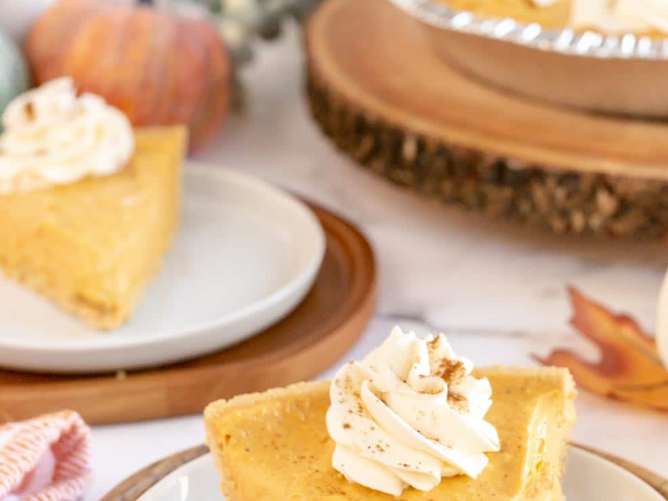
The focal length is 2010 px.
Next: the orange striped pumpkin at [135, 62] or the whipped cream swirl at [410, 416], which is closer to the camera? Format: JSON Answer: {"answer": "whipped cream swirl"}
Relative to the camera, is point [589, 198] farther off than the slice of pumpkin pie at [405, 449]? Format: JSON Answer: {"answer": true}
What's the distance between the slice of pumpkin pie at [405, 449] and the whipped cream swirl at [410, 416] in inches? Format: JSON Answer: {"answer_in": 0.4}
How far does point [638, 121] lie from the point of view of this shot in inches? Format: JSON Answer: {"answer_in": 32.5}
Camera-to-point [614, 268] range in inches? Format: JSON Answer: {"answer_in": 32.6}
